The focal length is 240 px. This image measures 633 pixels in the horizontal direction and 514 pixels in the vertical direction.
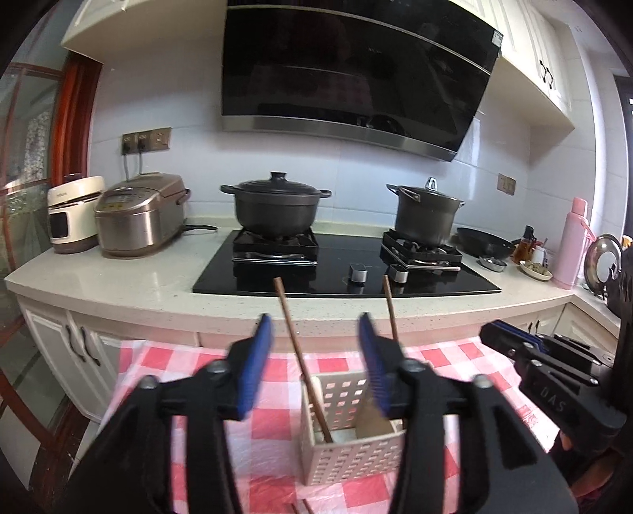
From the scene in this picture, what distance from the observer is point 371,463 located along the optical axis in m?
0.18

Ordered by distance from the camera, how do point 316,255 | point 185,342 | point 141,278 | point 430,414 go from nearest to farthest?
point 430,414 → point 185,342 → point 141,278 → point 316,255

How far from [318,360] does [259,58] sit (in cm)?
80.6

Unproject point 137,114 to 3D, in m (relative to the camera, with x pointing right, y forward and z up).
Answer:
(-0.741, 0.675, 0.608)

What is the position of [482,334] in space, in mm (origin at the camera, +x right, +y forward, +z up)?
(136, 159, -60)

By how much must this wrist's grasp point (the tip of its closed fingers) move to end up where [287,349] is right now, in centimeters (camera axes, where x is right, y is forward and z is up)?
(-5.2, 30.6, -13.3)

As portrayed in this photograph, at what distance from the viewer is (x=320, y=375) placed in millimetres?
222

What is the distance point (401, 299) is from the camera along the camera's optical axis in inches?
19.19

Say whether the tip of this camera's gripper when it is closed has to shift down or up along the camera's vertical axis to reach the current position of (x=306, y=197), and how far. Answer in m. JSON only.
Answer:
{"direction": "up", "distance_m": 0.186}

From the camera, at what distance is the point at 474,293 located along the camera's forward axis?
0.54 meters

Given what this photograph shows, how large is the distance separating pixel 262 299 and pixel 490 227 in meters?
1.27

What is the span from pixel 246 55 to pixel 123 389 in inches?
34.00

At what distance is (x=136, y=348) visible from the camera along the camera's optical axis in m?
0.38

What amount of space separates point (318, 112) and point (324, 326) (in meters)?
0.66

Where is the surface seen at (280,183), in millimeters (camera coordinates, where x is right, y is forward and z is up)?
(-87, 581, 190)

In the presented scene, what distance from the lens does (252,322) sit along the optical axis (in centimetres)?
38.8

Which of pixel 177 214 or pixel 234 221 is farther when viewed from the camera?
pixel 234 221

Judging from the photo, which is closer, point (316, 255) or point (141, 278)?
point (141, 278)

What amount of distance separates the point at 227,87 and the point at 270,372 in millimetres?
784

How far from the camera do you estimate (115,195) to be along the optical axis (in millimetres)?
482

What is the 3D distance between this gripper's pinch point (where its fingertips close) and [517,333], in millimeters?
157

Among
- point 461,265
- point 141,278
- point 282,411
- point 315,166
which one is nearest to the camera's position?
point 282,411

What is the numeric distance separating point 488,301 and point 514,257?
2.114 ft

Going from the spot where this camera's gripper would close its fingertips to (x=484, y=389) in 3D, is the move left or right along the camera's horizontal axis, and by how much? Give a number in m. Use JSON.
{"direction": "right", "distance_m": 0.065}

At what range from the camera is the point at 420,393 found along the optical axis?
0.231 feet

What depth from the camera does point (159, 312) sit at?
14.22 inches

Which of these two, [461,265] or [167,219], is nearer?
[167,219]
